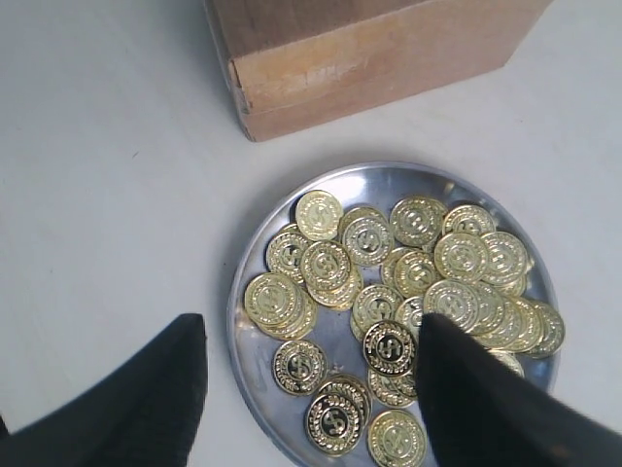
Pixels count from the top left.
the gold coin near [318, 208] real width (centimeters): 3.2
the box distance from lens (centimeters): 26.5
the gold coin near [318, 208] distance from lens (centimeters): 32.3
